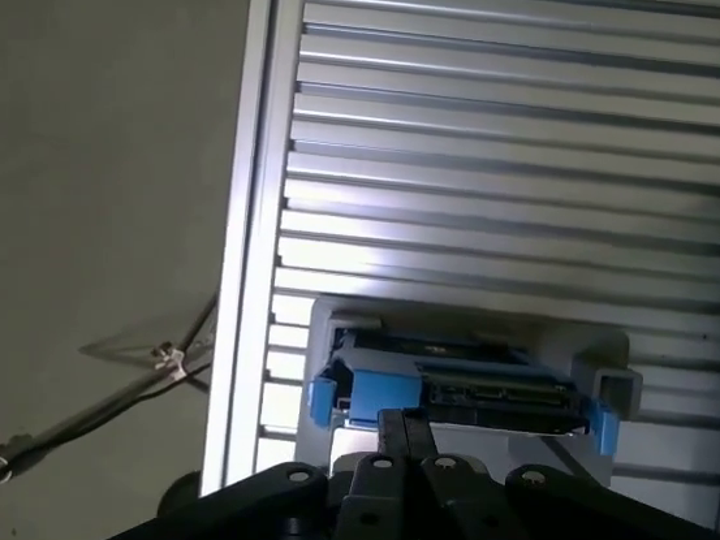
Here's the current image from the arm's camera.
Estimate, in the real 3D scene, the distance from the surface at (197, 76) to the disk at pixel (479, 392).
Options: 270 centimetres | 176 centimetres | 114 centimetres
114 centimetres
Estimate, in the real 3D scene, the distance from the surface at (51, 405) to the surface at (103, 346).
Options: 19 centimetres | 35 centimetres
19 centimetres
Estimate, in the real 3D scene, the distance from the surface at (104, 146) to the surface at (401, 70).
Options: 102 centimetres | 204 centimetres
102 centimetres
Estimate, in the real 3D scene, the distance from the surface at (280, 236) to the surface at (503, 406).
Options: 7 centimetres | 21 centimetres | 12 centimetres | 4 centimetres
21 centimetres
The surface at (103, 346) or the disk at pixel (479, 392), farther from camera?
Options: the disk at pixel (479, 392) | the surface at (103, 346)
the surface at (103, 346)
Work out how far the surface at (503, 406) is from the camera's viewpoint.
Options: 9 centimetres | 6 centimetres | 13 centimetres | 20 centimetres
20 centimetres
